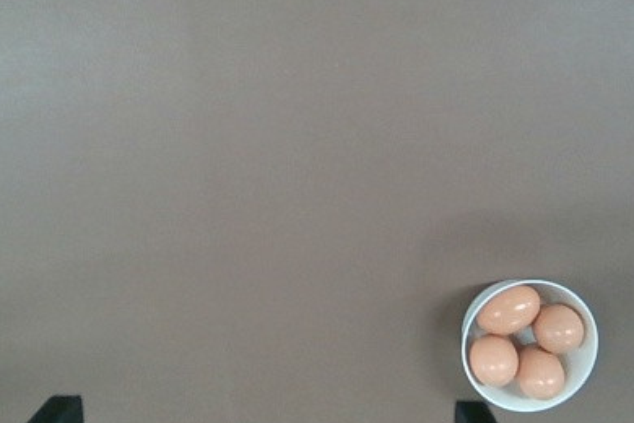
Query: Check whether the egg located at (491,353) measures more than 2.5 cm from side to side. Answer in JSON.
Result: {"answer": true}
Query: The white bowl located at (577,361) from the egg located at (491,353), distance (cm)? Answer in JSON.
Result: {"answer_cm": 8.4}
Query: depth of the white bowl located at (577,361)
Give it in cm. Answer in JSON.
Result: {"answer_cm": 54.9}
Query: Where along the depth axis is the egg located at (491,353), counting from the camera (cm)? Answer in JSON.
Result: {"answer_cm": 53.2}
